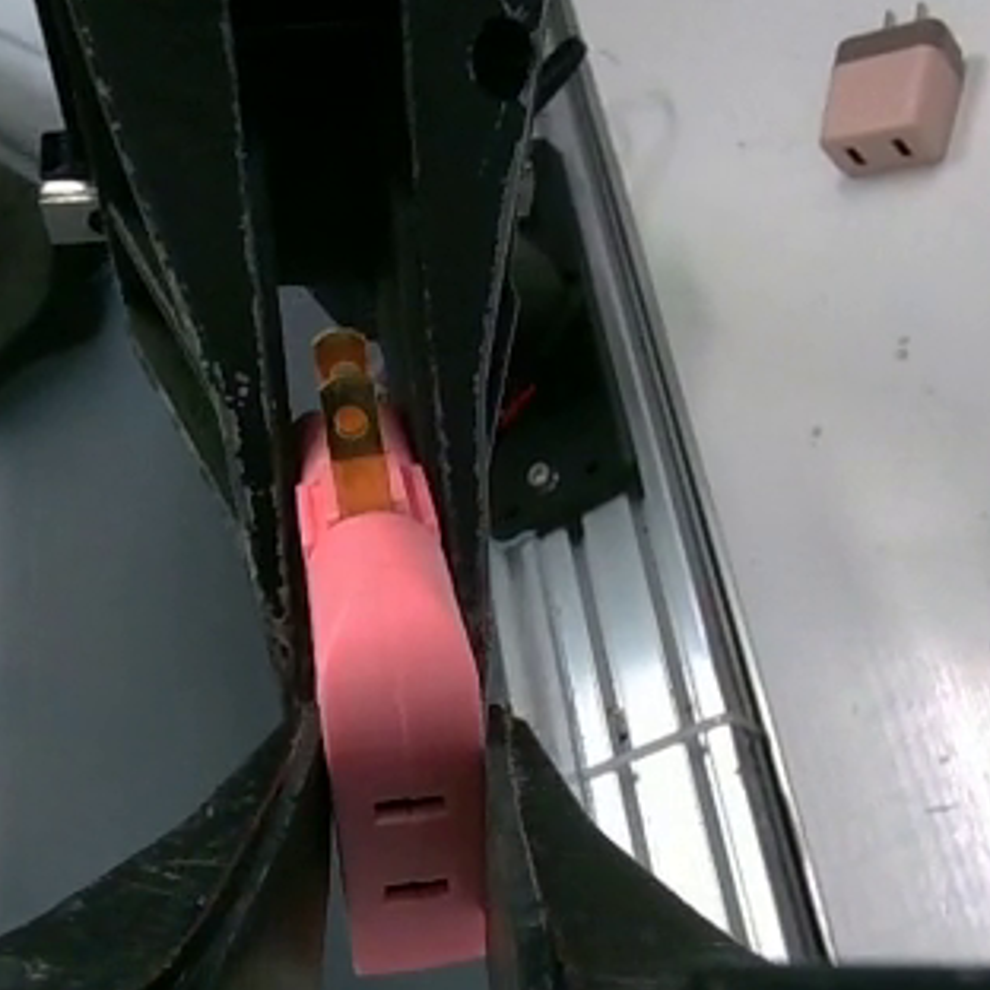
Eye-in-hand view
Prompt: Determine whether the plug located at (896, 77) is wider than 80 mm.
Response: no

Prompt: Estimate the distance from the camera to the plug located at (896, 77). Answer in millimetres. No need to be exact. Digits only.
Response: 443

